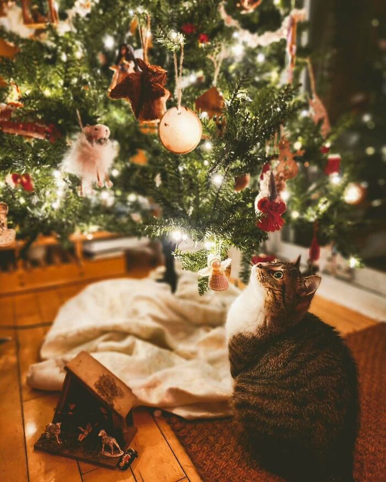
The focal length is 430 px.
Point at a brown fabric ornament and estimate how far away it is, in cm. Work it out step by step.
Pixel: (144, 91)
Opposite edges: (138, 58), (150, 120)
Span in pixels = sqrt((150 - 138)**2 + (120 - 58)**2) = 63 px
Real span ~ 9.6 cm
Distance from the camera = focal length * real span / span in pixels = 430 * 9.6 / 63 = 65.5 cm
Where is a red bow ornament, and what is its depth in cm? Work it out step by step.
Pixel: (271, 214)
Opposite edges: (270, 232), (271, 200)
Span in pixels = sqrt((271 - 270)**2 + (232 - 200)**2) = 32 px
Real span ~ 4.8 cm
Distance from the camera = focal length * real span / span in pixels = 430 * 4.8 / 32 = 64.5 cm
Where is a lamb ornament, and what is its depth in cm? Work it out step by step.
Pixel: (91, 157)
Opposite edges: (84, 195), (97, 124)
Span in pixels = sqrt((97 - 84)**2 + (195 - 124)**2) = 72 px
Real span ~ 12.0 cm
Distance from the camera = focal length * real span / span in pixels = 430 * 12.0 / 72 = 71.7 cm
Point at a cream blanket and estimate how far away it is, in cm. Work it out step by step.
Pixel: (148, 343)
Opposite edges: (52, 326), (227, 356)
Span in pixels = sqrt((227 - 52)**2 + (356 - 326)**2) = 178 px
Real span ~ 40.3 cm
Distance from the camera = focal length * real span / span in pixels = 430 * 40.3 / 178 = 97.4 cm
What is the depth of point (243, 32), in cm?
88.2
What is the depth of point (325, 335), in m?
0.677
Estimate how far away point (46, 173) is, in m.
0.778
